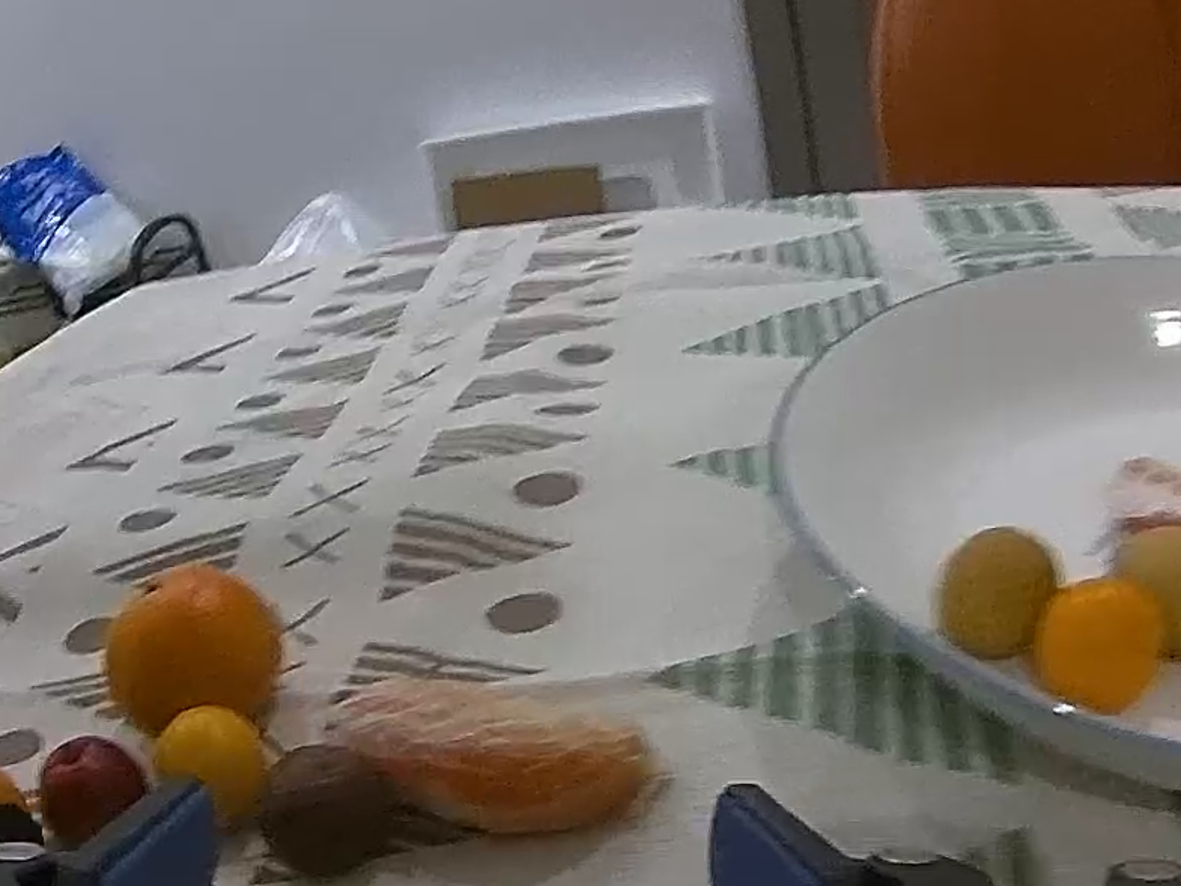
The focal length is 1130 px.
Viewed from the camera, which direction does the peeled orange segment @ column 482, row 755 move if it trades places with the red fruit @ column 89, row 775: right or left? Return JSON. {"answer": "left"}
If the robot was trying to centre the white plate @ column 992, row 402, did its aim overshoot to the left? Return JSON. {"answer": "yes"}
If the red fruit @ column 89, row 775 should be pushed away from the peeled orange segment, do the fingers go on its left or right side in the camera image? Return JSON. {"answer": "right"}
